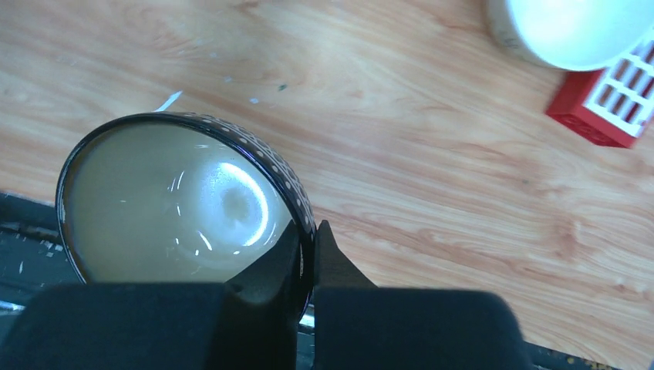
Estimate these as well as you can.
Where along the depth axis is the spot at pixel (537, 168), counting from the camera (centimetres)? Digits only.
30.2
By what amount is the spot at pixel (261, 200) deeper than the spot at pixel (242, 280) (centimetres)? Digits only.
9.4
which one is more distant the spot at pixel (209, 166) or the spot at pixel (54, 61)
spot at pixel (54, 61)
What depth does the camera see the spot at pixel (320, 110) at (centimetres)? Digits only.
27.7
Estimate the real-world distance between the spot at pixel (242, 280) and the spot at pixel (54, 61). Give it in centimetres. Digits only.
28.2
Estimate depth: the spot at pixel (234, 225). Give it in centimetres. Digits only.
17.8
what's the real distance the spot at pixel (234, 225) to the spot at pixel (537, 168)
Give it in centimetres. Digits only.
27.5
